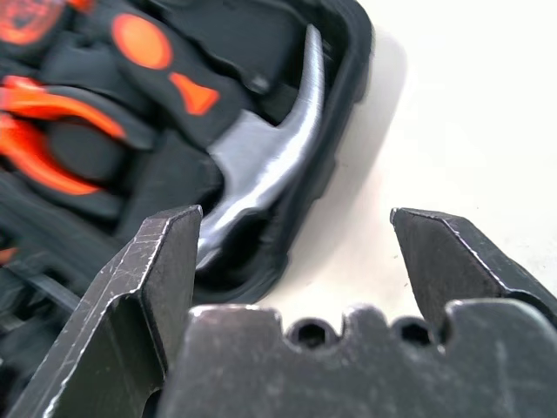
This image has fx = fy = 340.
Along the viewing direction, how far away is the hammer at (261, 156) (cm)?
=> Roughly 13.2cm from the viewpoint.
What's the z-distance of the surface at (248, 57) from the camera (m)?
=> 0.144m from the camera.
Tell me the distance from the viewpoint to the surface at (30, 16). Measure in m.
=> Somewhere near 0.179m.
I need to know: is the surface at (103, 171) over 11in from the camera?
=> no
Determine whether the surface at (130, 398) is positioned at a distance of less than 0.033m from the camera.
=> no
